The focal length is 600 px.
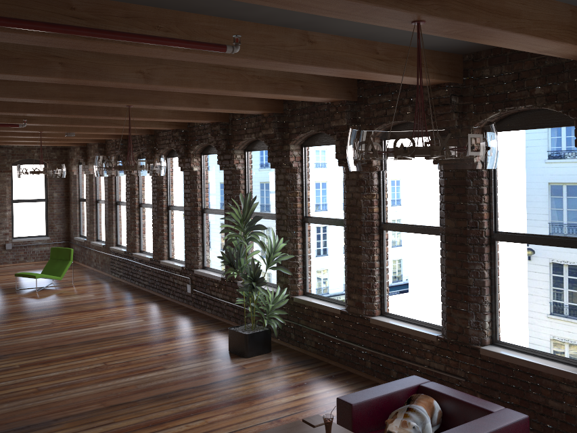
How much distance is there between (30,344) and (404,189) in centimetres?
561

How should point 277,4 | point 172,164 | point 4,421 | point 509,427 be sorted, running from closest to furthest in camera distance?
point 277,4 → point 509,427 → point 4,421 → point 172,164

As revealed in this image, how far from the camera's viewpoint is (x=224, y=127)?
9073mm

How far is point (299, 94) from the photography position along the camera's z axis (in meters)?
6.25

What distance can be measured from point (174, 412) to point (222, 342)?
243 centimetres

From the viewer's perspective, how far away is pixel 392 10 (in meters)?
2.98

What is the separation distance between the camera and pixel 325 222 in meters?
7.64

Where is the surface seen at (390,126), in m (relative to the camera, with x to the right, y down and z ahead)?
(0.50, -0.45, 2.94)

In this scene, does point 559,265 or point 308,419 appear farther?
point 559,265

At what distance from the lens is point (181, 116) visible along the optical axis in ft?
28.4

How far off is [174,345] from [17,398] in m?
2.29

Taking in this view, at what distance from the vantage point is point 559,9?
380 centimetres

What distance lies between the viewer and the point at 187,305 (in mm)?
10664

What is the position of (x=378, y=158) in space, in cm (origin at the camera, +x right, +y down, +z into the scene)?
(45, -29, 299)

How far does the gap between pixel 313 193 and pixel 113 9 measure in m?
4.59

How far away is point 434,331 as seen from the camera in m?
6.20

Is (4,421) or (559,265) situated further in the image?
(4,421)

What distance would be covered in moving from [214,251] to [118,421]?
4.59 m

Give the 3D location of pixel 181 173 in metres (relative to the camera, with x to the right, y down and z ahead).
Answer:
(-1.99, -0.80, 11.12)

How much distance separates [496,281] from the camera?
562 centimetres

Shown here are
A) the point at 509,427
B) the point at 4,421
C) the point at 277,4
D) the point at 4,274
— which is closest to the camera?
the point at 277,4

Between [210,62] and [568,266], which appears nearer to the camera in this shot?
[210,62]

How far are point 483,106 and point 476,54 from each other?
19.1 inches
